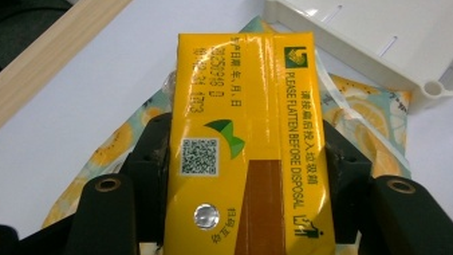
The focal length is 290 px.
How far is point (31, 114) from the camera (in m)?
0.316
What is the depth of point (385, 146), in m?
0.199
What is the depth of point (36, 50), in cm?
37.8
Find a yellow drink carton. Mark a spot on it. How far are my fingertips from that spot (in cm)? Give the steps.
Where the fingertips would meet: pixel (236, 133), depth ≈ 11.2 cm
Yellow drink carton: pixel (249, 156), depth ≈ 8.0 cm
Forward = object depth - fingertip depth = 8.0 - 11.2 = -3.2 cm
Right of the fingertips ≈ 0.1 cm
Down from the fingertips ≈ 0.4 cm
Total distance = √(forward² + right² + down²) = √((-3.2)² + 0.1² + 0.4²) = 3.2 cm
